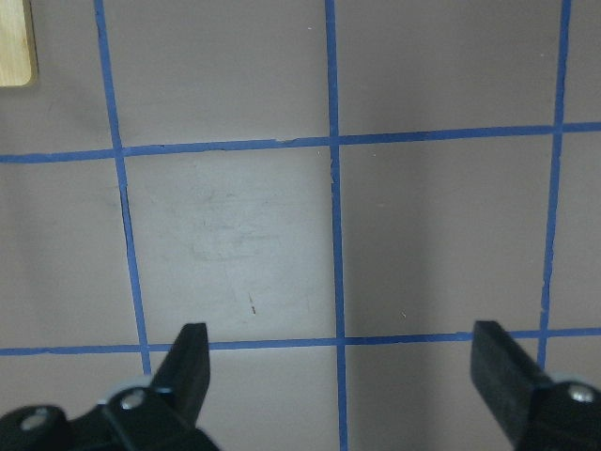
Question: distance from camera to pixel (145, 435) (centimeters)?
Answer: That's 8.7 cm.

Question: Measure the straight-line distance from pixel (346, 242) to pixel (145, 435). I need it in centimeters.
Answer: About 41.2 cm, straight-line.

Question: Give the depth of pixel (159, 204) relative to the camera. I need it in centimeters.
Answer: Around 49.0 cm.

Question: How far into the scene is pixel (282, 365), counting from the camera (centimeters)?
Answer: It's about 51.4 cm away.

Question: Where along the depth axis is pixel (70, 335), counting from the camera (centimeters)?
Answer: About 51.6 cm.

